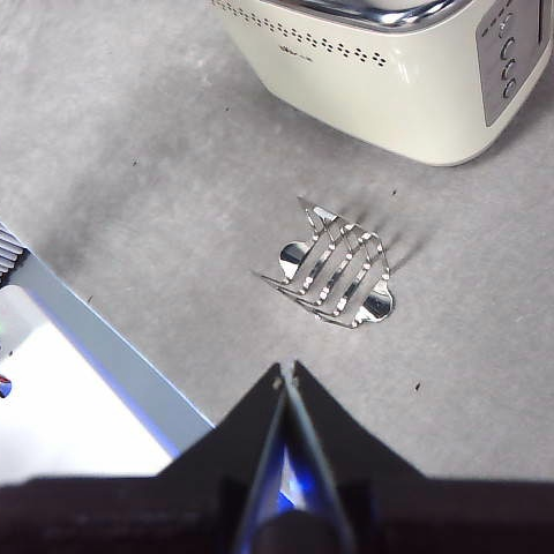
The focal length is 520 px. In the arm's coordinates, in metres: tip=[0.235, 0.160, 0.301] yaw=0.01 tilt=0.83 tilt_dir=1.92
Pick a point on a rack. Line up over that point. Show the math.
Rack: pixel (336, 275)
Spot straight below the gripper: (424, 466)
Offset right in the image ~ -0.057 m
Offset up in the image ~ 0.154 m
Image right, in the arm's axes = (cos(yaw), sin(yaw)) = (cos(0.01), sin(0.01)) = (1.000, 0.010)
Image up, in the arm's axes = (-sin(yaw), cos(yaw)) = (-0.010, 1.000)
Move = offset right * image right + offset up * image up = -0.057 * (1.000, 0.010) + 0.154 * (-0.010, 1.000) = (-0.059, 0.153) m
Target = tip + move = (0.235, 0.160) + (-0.059, 0.153) = (0.176, 0.313) m
Length of the move = sqrt((-0.059)**2 + 0.153**2) = 0.164 m
Already lined up (within 0.02 m)? 0.164 >= 0.02, so no
